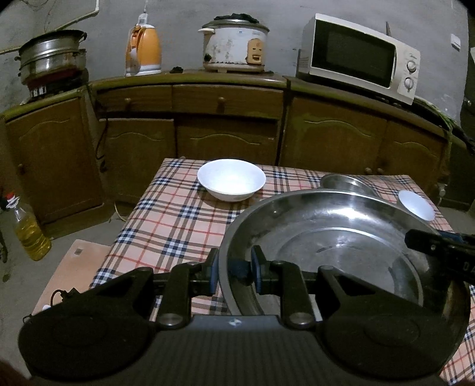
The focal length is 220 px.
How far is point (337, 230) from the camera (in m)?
0.220
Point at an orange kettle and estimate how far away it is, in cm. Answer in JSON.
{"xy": [144, 48], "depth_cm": 67.8}
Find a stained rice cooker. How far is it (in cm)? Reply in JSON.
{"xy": [234, 43], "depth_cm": 68.3}
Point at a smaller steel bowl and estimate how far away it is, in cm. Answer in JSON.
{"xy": [334, 181], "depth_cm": 53.1}
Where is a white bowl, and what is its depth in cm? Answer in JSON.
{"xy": [230, 180], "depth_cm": 53.4}
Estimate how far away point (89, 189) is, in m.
0.895
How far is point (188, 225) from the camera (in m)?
0.425
